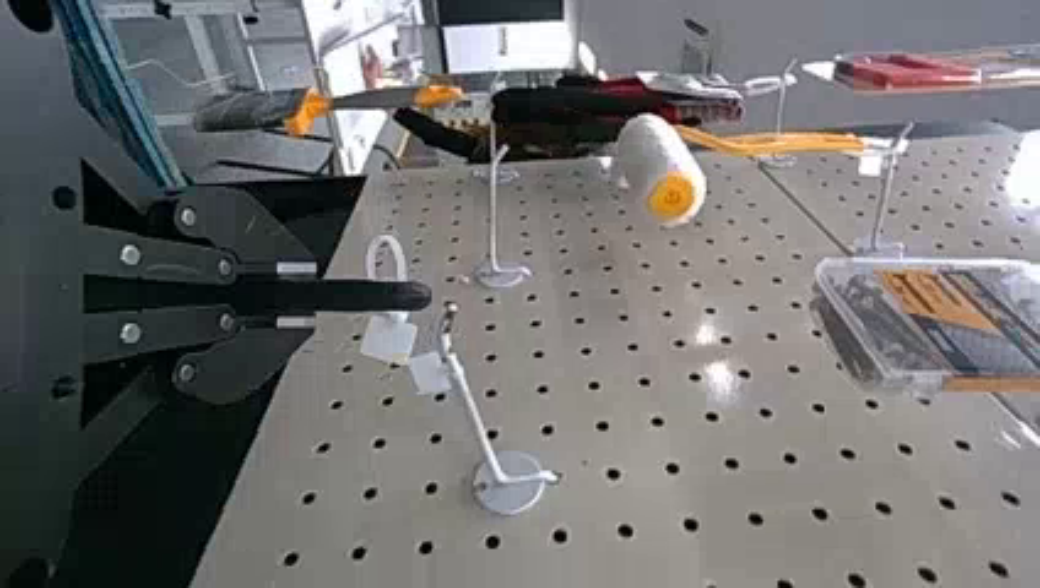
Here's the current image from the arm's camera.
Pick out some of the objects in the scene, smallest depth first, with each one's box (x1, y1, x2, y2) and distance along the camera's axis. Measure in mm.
1. clear plastic box: [812, 257, 1040, 392]; 205 mm
2. white plastic loop tag: [407, 353, 451, 394]; 217 mm
3. white metal stand: [439, 304, 559, 514]; 249 mm
4. white roll: [616, 113, 706, 228]; 303 mm
5. white metal stand: [854, 123, 915, 257]; 401 mm
6. red and black tool: [395, 76, 743, 162]; 463 mm
7. orange-handled tool: [194, 86, 464, 135]; 468 mm
8. white plastic loop tag: [741, 74, 797, 96]; 495 mm

